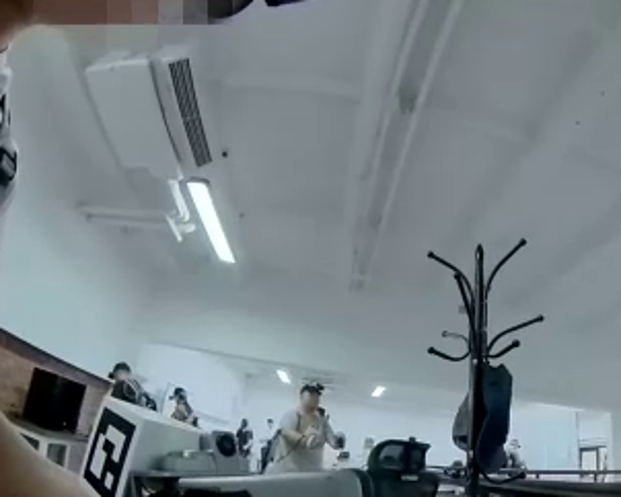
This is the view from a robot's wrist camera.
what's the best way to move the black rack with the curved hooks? hold it by the central pole and keep it upright so it doesn't tip over.
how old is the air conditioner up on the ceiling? can't tell its age from a photo.
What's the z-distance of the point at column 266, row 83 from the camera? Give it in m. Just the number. 3.35
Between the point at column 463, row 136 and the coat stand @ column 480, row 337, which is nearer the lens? coat stand @ column 480, row 337
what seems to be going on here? it's hard to tell the exact task, but a few people seem to be standing around working in a big white room.
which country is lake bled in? lake bled is in slovenia.
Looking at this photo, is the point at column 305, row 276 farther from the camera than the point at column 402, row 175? yes
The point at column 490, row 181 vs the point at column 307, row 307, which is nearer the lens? point at column 490, row 181
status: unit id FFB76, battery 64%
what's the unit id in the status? FFB76
